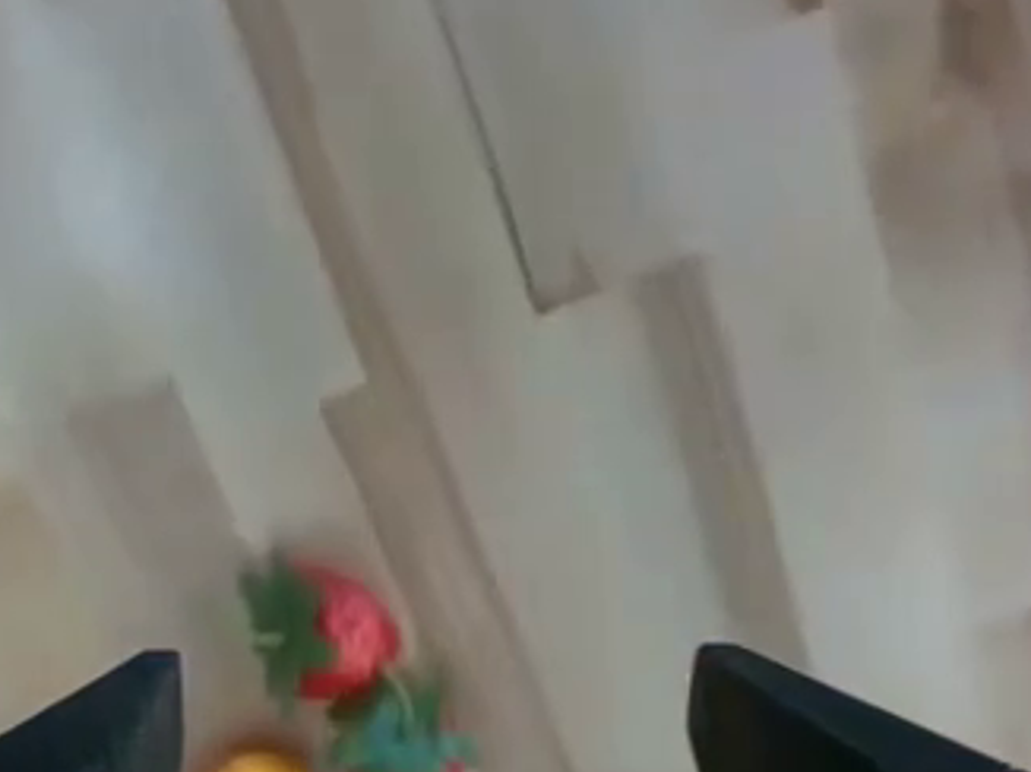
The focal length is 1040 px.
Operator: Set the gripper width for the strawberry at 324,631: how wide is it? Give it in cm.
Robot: 3.5
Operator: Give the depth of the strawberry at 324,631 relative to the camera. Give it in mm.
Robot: 251
